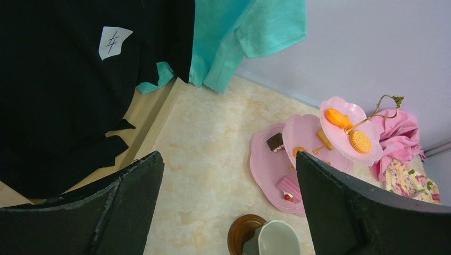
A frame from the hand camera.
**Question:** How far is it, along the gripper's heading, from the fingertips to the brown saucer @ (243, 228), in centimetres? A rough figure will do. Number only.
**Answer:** 7

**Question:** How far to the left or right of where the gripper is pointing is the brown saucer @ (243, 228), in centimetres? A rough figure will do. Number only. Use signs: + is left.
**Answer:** -3

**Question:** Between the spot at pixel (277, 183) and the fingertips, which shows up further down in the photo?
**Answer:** the spot at pixel (277, 183)

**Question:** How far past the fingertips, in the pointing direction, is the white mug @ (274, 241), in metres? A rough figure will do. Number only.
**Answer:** 0.03

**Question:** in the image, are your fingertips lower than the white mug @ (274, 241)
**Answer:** no

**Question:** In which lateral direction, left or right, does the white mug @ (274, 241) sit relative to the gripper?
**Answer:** right

